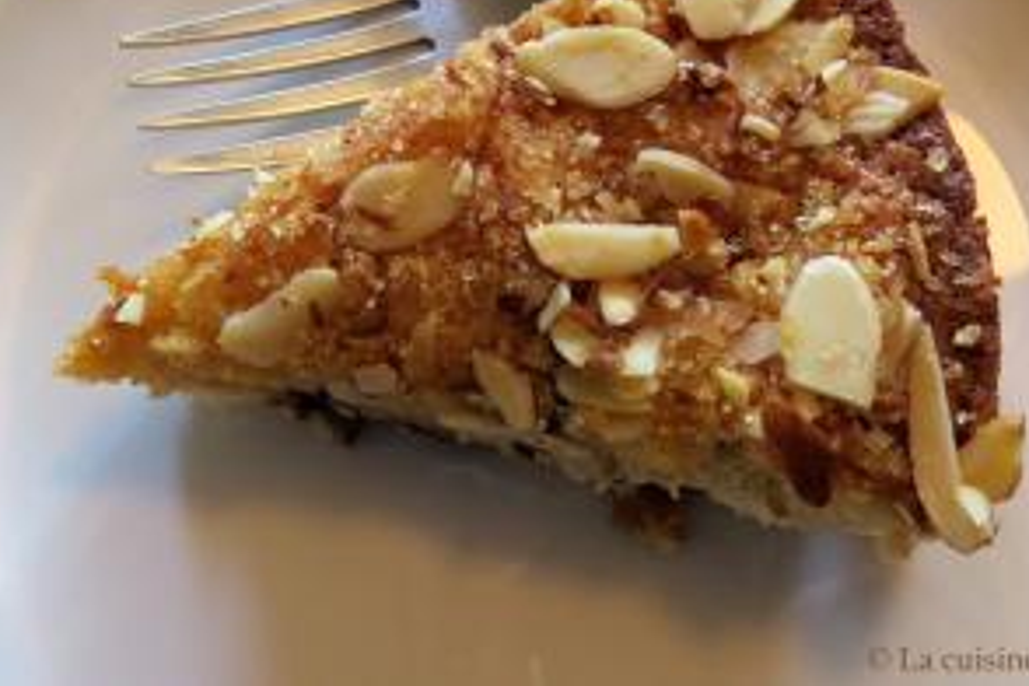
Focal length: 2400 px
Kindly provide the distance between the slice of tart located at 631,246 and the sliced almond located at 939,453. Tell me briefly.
0.043 m or so.
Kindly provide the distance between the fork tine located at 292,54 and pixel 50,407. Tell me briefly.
0.057 m or so.
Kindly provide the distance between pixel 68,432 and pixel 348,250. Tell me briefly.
0.047 m or so.
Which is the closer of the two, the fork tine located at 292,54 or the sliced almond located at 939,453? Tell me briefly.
The closer one is the sliced almond.
